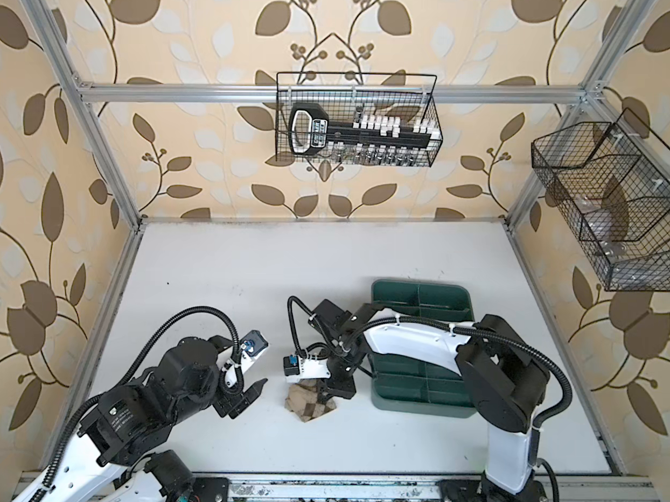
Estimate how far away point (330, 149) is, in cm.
88.2
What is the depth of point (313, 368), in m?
0.78
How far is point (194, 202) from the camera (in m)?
1.21
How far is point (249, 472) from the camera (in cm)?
79.0
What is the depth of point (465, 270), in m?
1.11
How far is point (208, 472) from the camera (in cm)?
78.9
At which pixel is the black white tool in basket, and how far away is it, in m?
(370, 136), 0.840 m
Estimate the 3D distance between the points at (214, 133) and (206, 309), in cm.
59.9
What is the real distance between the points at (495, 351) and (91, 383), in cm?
85.4
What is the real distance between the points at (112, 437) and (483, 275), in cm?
97.9
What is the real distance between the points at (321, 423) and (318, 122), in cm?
63.5
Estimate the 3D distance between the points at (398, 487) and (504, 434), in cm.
34.5
